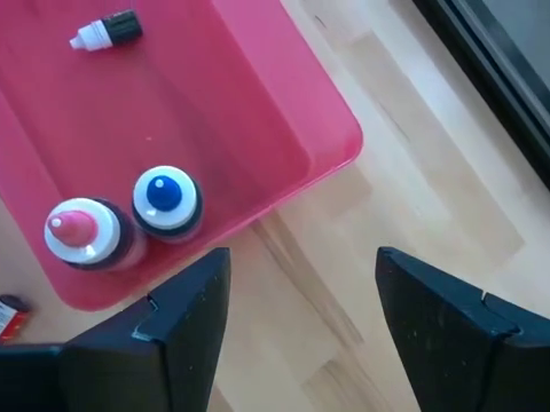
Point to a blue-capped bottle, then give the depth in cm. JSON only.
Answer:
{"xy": [166, 197], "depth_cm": 15.9}

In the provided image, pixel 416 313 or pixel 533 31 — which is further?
pixel 533 31

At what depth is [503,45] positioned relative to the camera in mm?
331

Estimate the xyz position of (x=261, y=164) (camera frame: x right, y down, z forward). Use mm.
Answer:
(-10, -31, 279)

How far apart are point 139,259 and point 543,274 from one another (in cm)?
32.1

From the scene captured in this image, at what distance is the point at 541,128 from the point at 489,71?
0.218ft

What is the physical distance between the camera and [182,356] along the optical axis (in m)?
0.066

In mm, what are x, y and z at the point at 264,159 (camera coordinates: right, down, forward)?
(-8, -35, 280)

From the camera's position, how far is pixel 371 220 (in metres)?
0.290

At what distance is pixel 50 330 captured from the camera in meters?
0.233

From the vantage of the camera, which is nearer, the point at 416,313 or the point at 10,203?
the point at 416,313

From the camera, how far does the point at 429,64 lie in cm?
32.6

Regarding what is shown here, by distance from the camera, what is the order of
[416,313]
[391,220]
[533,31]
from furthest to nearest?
[533,31] > [391,220] > [416,313]

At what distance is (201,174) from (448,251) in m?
0.203

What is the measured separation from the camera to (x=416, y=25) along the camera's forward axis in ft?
1.083

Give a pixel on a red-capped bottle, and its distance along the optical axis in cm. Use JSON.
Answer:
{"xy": [81, 232], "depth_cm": 14.7}

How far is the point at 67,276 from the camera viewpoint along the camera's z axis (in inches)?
9.41

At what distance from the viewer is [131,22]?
0.263 m

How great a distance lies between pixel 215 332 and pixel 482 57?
1.110 ft
